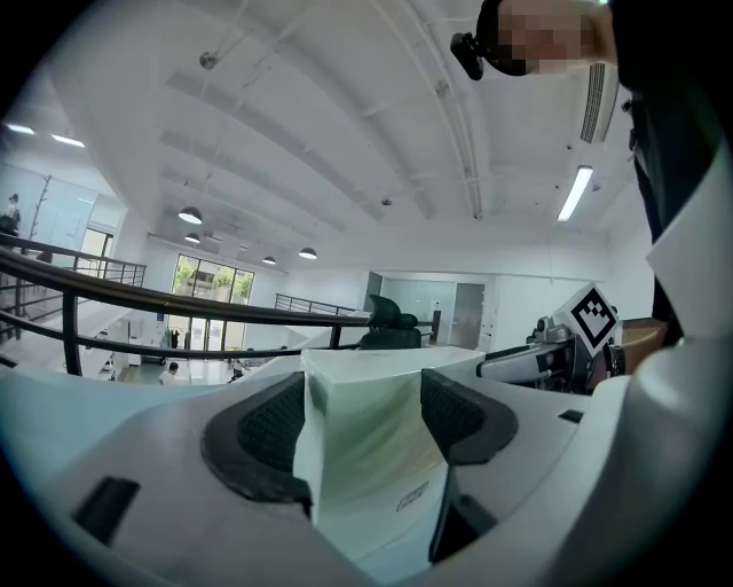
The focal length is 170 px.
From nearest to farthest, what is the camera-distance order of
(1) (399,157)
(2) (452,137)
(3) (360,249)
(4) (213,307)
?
(4) (213,307), (2) (452,137), (1) (399,157), (3) (360,249)

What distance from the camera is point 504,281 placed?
2.953m

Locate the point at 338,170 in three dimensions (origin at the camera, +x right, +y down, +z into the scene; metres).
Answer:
(-0.504, -2.543, 3.288)

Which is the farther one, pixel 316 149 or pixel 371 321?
pixel 316 149

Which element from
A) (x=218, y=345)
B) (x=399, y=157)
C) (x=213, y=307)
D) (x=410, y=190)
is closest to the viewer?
(x=213, y=307)

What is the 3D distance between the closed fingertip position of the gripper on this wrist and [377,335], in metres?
0.879

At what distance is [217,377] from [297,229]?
6282 mm

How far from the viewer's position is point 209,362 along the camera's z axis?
5.417m

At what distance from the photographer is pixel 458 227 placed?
3686 millimetres

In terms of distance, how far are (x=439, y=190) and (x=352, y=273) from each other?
347.6 centimetres

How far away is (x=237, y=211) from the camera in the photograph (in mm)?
4688

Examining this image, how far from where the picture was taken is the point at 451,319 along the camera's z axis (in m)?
5.122

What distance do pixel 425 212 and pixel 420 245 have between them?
2.759ft

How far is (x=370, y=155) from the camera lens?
2.741 m

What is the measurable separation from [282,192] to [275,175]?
0.519 m

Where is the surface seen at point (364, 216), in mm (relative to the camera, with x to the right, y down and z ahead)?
(86, -2147, 4920)

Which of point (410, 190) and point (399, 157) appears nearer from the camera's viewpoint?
point (399, 157)

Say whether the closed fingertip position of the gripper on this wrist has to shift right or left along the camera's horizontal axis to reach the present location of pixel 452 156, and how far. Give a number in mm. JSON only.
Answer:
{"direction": "right", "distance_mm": 1484}

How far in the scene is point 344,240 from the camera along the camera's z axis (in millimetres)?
5915

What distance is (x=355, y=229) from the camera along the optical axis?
18.673 ft

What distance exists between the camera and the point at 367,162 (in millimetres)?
2941

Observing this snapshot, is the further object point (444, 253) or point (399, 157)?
point (444, 253)

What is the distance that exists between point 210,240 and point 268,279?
2.914 metres

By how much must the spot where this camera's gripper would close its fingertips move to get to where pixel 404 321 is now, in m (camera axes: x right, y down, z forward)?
(0.448, 0.303, 1.676)

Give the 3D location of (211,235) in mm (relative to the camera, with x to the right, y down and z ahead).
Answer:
(-5146, -1798, 4667)

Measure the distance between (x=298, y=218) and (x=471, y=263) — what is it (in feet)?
16.786

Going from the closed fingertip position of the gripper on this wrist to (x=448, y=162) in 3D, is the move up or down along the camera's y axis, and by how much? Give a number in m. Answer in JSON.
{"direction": "up", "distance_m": 2.205}
